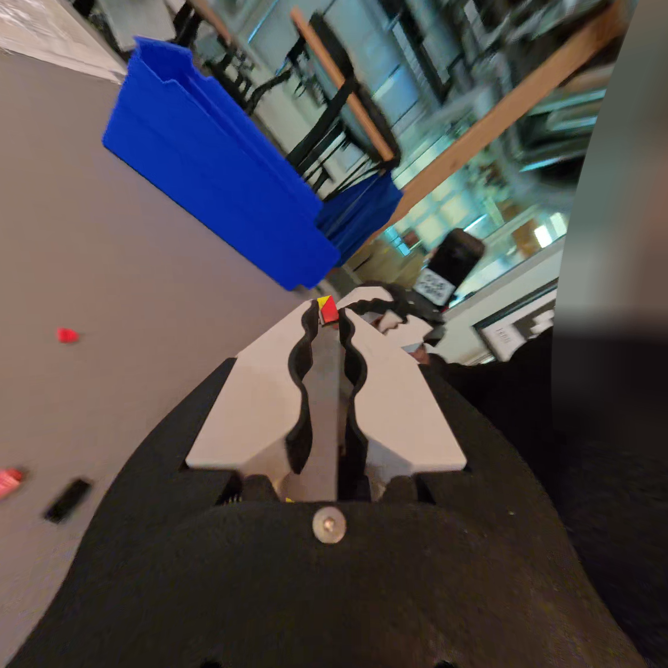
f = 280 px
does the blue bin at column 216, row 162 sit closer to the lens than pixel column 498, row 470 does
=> No.
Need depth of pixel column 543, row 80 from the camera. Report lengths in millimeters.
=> Close to 2139 millimeters.
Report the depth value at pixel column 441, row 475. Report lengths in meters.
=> About 0.062 meters from the camera.
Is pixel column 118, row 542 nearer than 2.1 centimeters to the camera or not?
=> No.
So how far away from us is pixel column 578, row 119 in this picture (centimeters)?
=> 222.3 centimeters.
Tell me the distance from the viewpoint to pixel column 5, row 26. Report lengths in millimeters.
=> Pixel column 5, row 26 sits about 273 millimeters away.
